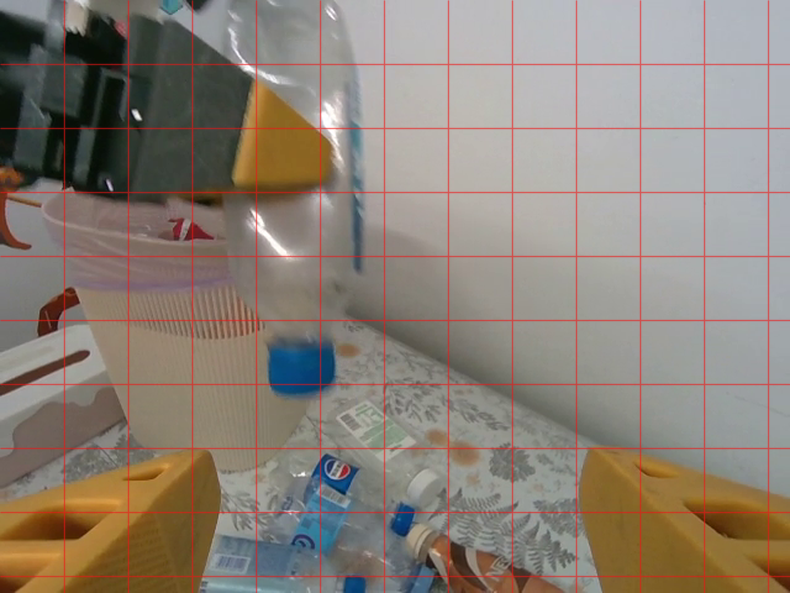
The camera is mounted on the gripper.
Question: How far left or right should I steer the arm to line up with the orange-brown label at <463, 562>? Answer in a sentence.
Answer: In the left-right direction, the orange-brown label at <463, 562> is displaced from the claw by 6.1cm to the right.

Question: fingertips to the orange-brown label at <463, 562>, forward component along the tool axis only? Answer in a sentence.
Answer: For the fingertips to be even with the orange-brown label at <463, 562>, the arm must advance 22.2cm.

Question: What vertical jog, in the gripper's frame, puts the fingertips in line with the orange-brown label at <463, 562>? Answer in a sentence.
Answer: The up/down move of the end effector in its own frame that lines it up with the orange-brown label at <463, 562> is 34.6cm down.

